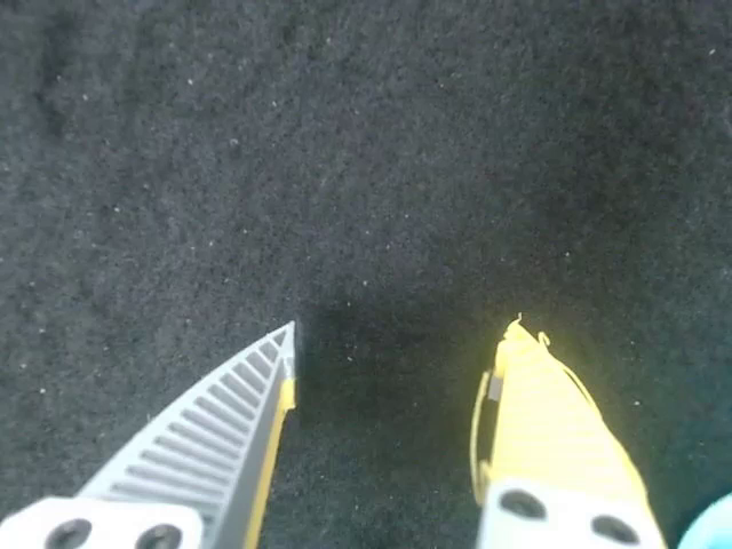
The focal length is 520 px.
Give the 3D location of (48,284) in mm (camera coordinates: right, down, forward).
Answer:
(-86, 5, 148)

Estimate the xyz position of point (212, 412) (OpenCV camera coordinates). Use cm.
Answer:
(-2.5, 2.5, 9.1)

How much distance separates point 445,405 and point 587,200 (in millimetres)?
72

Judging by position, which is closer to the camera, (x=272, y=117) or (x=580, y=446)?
(x=580, y=446)

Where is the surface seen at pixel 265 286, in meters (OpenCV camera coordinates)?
(-0.025, 0.005, 0.150)

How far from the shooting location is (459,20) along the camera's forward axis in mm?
143

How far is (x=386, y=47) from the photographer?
14.3cm

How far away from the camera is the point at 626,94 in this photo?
147 mm

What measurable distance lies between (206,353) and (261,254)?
0.033m

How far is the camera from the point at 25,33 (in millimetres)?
138

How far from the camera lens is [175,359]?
151mm

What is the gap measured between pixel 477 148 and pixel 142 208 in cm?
9.6

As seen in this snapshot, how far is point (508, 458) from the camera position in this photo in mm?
91

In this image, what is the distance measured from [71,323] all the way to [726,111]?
19.7 cm

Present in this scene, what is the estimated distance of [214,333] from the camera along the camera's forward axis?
5.93 inches

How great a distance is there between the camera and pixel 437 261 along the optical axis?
0.150 m

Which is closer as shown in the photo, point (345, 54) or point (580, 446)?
point (580, 446)

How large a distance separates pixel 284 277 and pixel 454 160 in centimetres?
5.9

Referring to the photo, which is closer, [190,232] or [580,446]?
[580,446]

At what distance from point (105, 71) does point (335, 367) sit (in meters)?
0.104

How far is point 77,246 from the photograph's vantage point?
0.147 metres
